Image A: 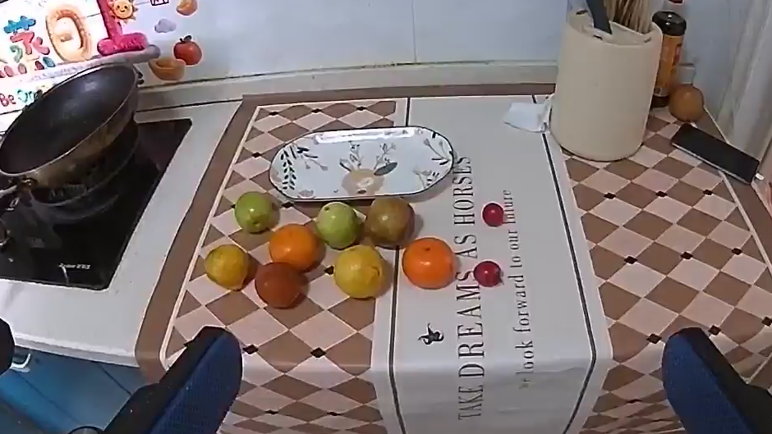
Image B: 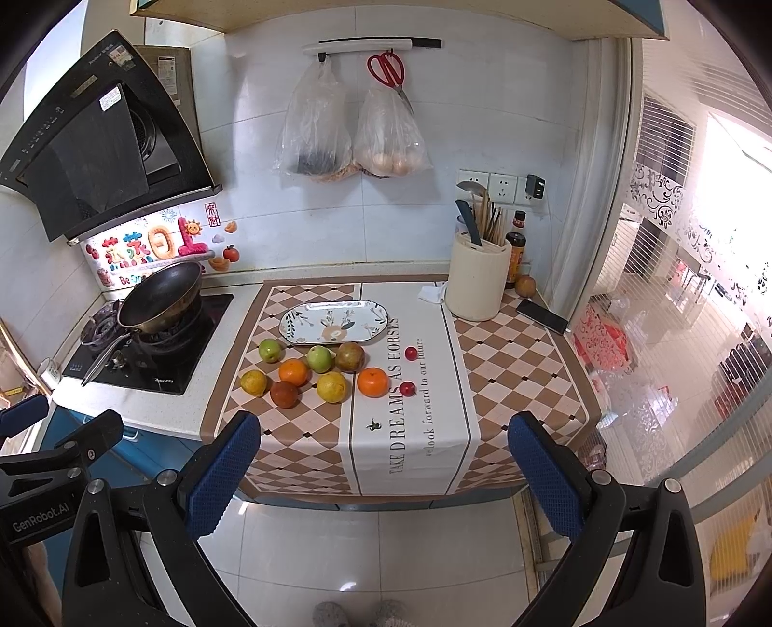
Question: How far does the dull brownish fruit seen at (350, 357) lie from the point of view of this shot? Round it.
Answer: 63 centimetres

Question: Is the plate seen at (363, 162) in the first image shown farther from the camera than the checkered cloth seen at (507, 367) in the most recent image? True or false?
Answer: true

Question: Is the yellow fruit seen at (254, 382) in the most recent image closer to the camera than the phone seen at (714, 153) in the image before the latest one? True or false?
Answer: true

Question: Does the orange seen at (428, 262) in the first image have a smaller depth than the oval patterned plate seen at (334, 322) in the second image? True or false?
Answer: true

